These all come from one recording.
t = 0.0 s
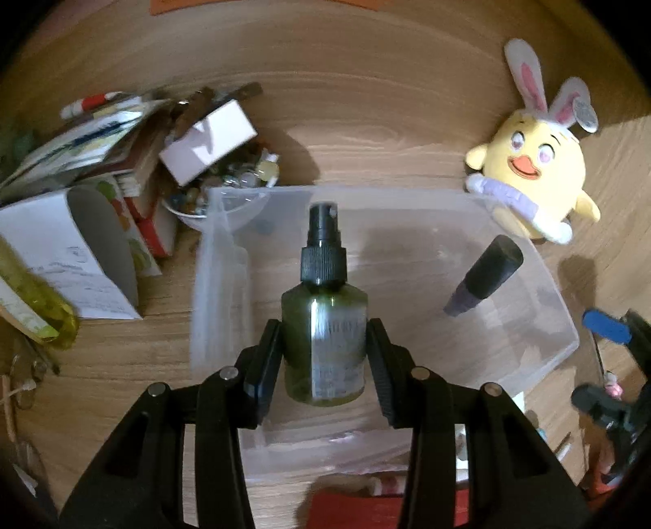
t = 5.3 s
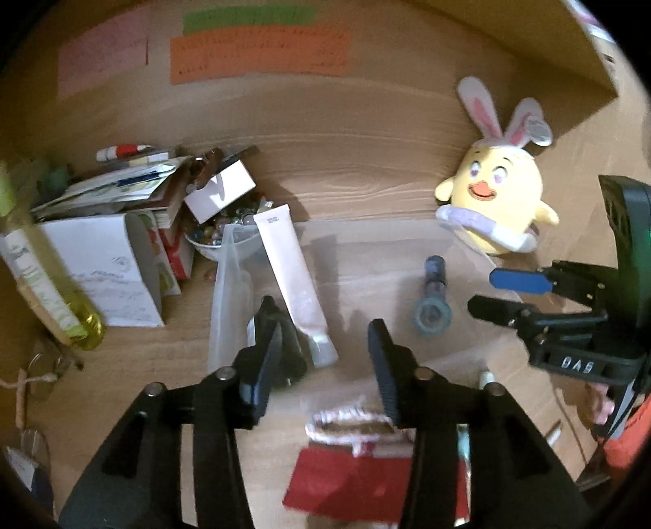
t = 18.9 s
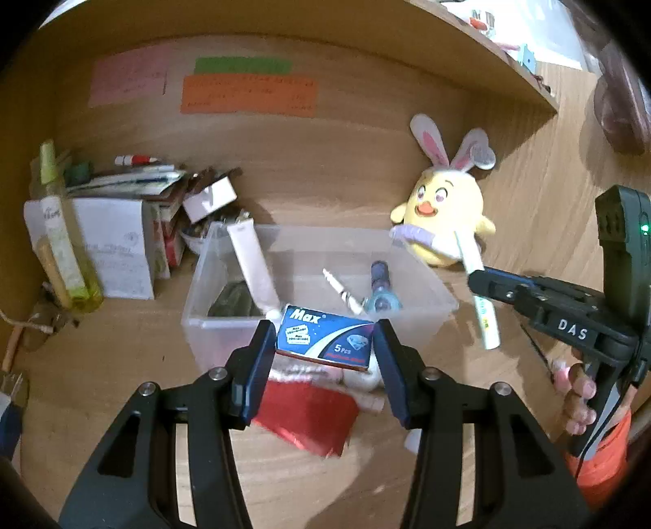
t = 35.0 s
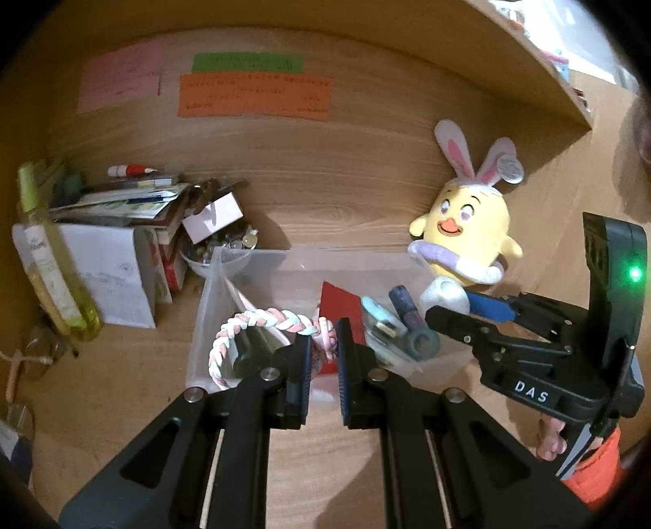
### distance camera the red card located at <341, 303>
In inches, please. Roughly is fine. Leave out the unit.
11

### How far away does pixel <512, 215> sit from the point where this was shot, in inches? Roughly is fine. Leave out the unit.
14

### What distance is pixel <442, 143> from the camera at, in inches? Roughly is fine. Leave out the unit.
14

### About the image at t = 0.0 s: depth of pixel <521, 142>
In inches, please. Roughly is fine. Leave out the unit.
8

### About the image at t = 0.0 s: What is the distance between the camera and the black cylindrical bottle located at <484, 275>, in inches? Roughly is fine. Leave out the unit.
6

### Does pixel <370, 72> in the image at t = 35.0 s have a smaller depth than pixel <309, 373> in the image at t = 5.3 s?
no

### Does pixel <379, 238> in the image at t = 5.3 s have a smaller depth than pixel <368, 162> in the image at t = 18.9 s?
yes

